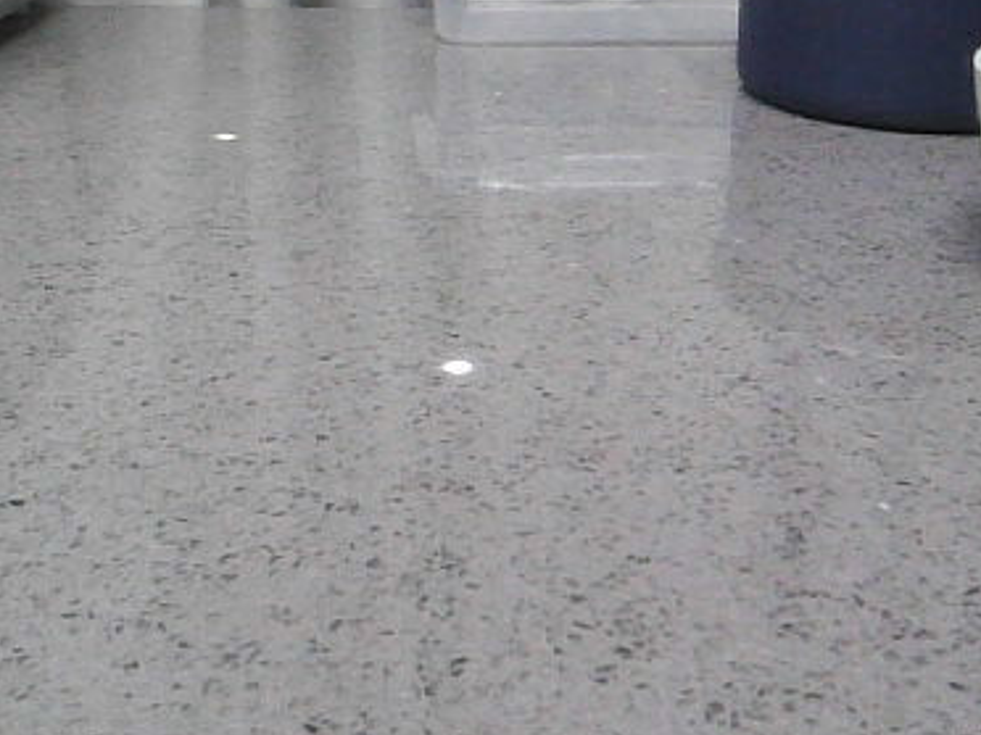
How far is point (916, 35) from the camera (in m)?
0.483
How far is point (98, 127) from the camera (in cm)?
76.9
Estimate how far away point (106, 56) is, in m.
0.759
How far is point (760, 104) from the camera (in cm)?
53.8
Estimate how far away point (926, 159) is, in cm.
49.2
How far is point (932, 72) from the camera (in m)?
0.486
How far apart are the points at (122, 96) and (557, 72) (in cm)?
27.9
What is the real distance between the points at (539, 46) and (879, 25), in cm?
20.7
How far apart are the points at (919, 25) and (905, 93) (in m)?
0.026
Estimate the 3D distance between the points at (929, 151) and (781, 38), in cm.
7.6
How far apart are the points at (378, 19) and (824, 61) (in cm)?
35.2
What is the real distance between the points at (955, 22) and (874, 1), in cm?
3.1
